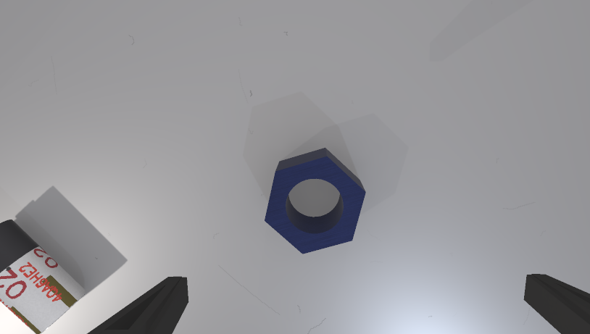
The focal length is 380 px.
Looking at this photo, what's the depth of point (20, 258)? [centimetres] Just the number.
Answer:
17.2
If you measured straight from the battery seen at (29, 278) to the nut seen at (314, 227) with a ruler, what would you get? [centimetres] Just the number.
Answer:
13.0
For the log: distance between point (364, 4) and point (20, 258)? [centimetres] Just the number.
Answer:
18.9
